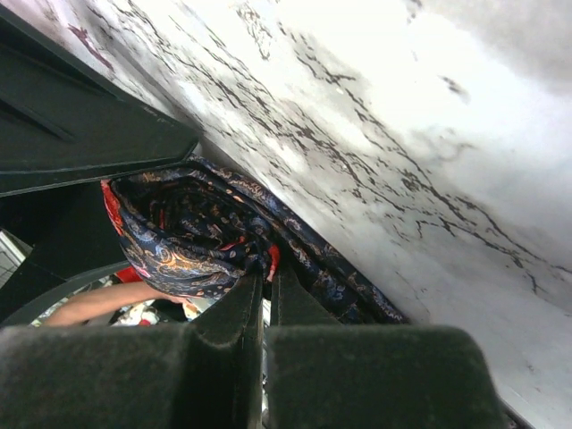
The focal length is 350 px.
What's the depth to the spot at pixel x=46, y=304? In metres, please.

0.179 m.

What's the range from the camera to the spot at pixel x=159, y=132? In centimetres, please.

11.4 cm.

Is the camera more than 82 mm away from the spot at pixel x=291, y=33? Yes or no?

No.

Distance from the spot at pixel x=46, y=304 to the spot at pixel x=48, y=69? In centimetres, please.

12.3 cm.

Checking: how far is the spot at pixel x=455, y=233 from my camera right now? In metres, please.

0.071 m.

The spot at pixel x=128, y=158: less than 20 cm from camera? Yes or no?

Yes.

